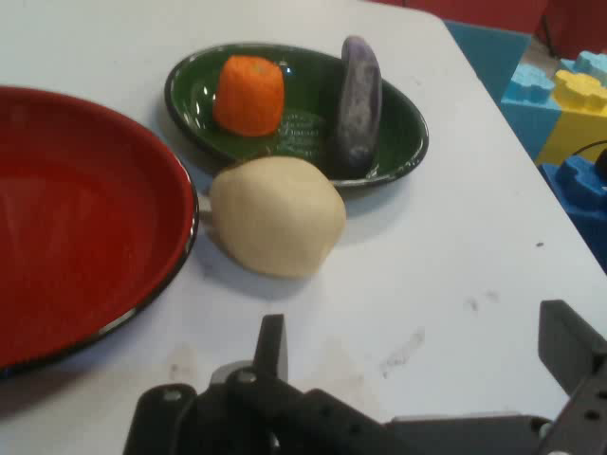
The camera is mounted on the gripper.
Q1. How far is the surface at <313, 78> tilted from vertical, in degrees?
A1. 43

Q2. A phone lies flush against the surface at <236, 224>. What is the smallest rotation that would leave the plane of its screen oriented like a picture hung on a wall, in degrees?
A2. 12

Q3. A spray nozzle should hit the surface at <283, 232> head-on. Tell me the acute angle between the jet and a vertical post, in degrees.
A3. 69

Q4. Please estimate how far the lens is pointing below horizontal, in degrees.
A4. 40

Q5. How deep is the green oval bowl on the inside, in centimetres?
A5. 3

